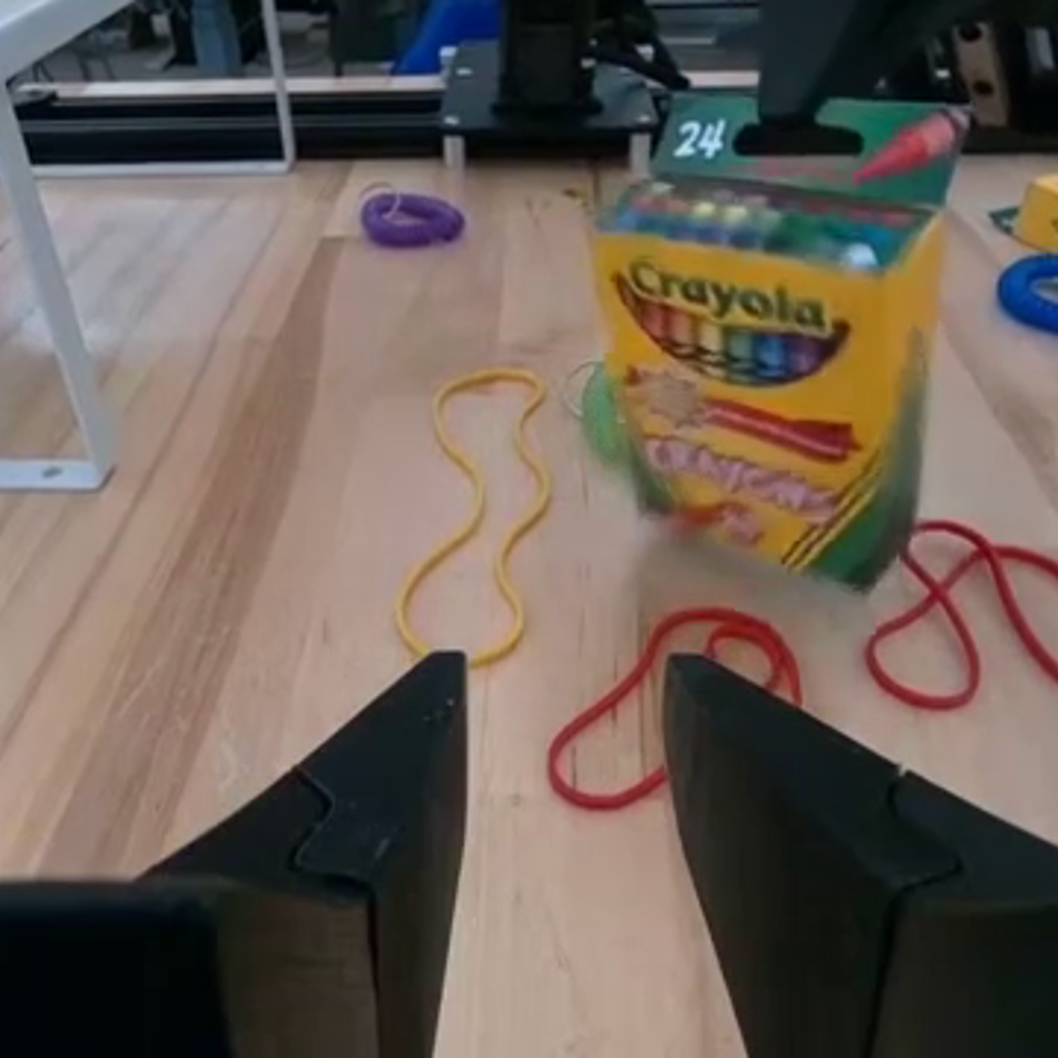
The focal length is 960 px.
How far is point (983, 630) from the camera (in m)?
0.26
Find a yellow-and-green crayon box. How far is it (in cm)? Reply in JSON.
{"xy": [765, 254], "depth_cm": 19.9}
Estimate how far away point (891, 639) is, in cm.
25.6
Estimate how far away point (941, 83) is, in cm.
28.5
